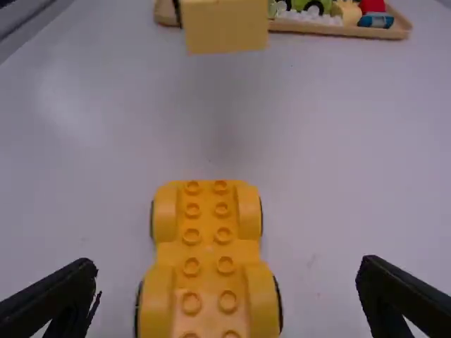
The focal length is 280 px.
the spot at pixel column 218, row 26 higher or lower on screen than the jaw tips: higher
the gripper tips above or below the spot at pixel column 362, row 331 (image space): above
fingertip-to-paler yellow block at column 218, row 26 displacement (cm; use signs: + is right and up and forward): (-0.4, 7.7, 4.4)
